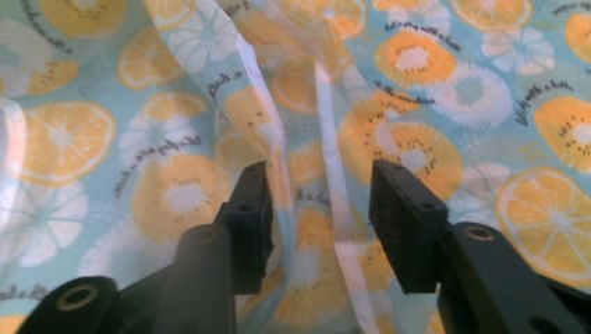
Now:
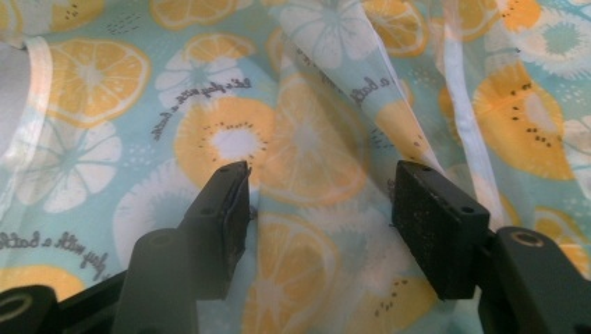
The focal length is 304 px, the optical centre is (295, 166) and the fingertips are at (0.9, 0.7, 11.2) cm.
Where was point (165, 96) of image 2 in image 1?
[125, 155]
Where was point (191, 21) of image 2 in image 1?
[151, 81]
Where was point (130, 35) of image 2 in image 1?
[98, 96]
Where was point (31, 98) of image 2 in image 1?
[7, 165]
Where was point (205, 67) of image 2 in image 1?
[161, 126]
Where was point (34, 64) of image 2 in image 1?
[10, 132]
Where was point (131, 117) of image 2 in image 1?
[96, 176]
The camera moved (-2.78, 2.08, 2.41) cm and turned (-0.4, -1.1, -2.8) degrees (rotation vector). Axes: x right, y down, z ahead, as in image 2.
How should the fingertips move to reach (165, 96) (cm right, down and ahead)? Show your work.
In image 1: (125, 155)
Lens distortion: small
Corrected for the turn = (125, 155) rotated by (0.4, 1.1, 2.8) degrees = (133, 145)
Parallax in y = 145 - 96 = 49 px
Pixels from centre = 145 - 166 = -21 px
Depth = (focal length × move down - pixels from centre × move ahead) / parallax = (304 × 2.08 - (-21) × 2.41) / 49 = (632.32 - (-50.61)) / 49 = 682.93 / 49 = 13.9 cm
Right of the camera = (x - centre x) × depth / focal length = (165 - 295) × 13.9 / 304 = -5.9 cm
Down from the camera = (y - centre y) × depth / focal length = (96 - 166) × 13.9 / 304 = -3.2 cm
From the fingertips = (right, down, depth) - fingertips = (-5.9, -3.2, 13.9) - (0.9, 0.7, 11.2) = (-6.8, -3.9, 2.7) cm
Would the fingertips close on that exact spot? no
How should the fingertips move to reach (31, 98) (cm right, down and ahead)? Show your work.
In image 1: (7, 165)
Lens distortion: small
Corrected for the turn = (7, 165) rotated by (0.4, 1.1, 2.8) degrees = (18, 149)
Parallax in y = 149 - 98 = 51 px
Pixels from centre = 149 - 166 = -17 px
Depth = (focal length × move down - pixels from centre × move ahead) / parallax = (304 × 2.08 - (-17) × 2.41) / 51 = (632.32 - (-40.97)) / 51 = 673.29 / 51 = 13.2 cm
Right of the camera = (x - centre x) × depth / focal length = (31 - 295) × 13.2 / 304 = -11.5 cm
Down from the camera = (y - centre y) × depth / focal length = (98 - 166) × 13.2 / 304 = -3.0 cm
From the fingertips = (right, down, depth) - fingertips = (-11.5, -3.0, 13.2) - (0.9, 0.7, 11.2) = (-12.4, -3.7, 2.0) cm
Would the fingertips close on that exact spot? no
